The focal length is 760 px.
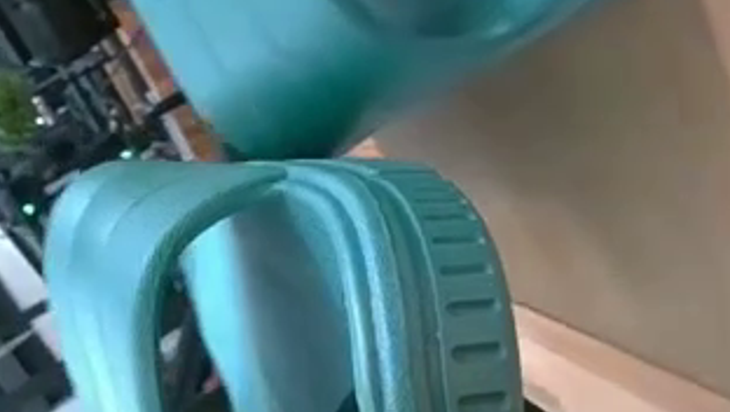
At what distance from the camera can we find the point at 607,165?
169 millimetres

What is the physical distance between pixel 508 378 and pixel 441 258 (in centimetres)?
1.5

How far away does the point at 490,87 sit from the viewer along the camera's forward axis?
0.655 feet

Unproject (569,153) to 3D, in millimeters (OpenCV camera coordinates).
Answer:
(48, -12, 180)

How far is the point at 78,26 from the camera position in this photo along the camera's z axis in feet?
1.794

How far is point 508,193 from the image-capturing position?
8.58 inches

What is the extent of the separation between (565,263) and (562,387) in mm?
209

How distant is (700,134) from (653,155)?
16 millimetres

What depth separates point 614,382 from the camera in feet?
1.103

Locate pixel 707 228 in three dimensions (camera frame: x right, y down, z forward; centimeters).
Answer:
(6.7, 0.4, 14.8)

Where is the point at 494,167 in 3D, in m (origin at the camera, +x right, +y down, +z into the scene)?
(0.037, -0.011, 0.218)

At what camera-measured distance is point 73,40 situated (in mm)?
546

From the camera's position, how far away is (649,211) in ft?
0.537

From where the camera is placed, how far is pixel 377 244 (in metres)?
0.086

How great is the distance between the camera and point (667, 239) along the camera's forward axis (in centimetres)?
16.2
